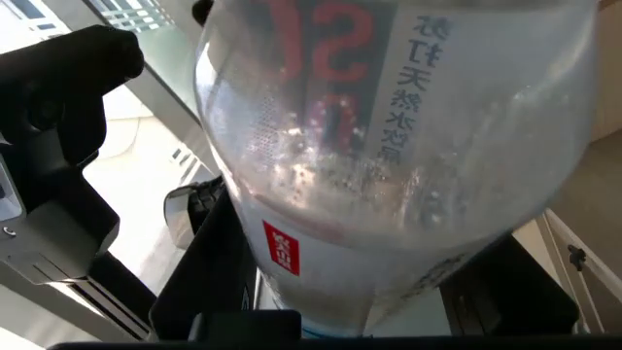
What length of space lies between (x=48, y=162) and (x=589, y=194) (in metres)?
0.78

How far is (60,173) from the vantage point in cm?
19.8

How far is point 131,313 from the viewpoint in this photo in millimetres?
287

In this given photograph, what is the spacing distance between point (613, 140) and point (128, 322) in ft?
2.91

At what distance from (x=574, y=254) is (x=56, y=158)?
2.310 feet

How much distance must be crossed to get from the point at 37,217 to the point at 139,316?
14.2 cm

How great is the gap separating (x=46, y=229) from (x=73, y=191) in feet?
0.10

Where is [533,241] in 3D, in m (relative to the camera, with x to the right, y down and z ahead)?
(0.530, 0.160, 0.733)

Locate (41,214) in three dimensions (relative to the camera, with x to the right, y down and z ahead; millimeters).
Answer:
(-171, 26, 199)

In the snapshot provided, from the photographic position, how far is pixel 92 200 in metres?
0.23

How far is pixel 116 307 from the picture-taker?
0.28 meters

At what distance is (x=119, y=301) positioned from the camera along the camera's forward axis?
0.28 m

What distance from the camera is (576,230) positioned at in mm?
539

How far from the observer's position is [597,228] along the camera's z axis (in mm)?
522

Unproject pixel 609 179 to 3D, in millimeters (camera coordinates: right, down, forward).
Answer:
(560, 10, 575)

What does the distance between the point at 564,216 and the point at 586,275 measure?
117 mm

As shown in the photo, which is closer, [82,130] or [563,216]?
[82,130]

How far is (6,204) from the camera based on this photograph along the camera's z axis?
0.585ft

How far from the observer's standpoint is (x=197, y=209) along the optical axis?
2.275ft
